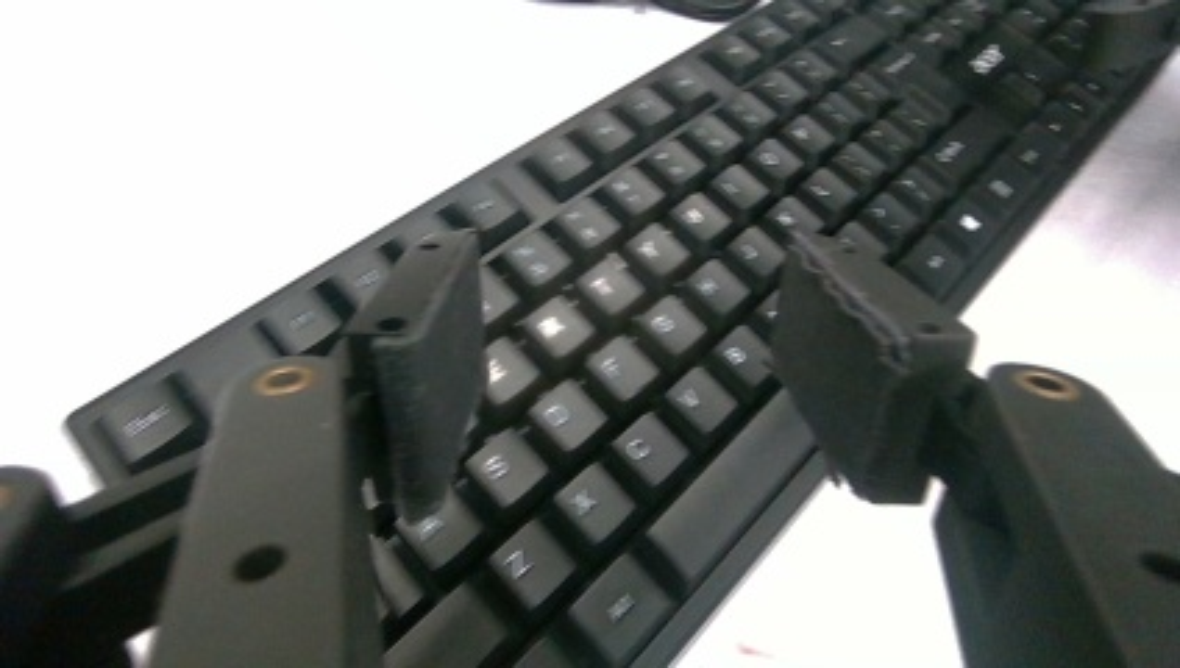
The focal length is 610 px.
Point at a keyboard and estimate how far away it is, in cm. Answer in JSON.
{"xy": [816, 123], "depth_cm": 20.3}
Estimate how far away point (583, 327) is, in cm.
15.5
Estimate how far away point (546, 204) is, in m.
0.176
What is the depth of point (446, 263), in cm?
9.6
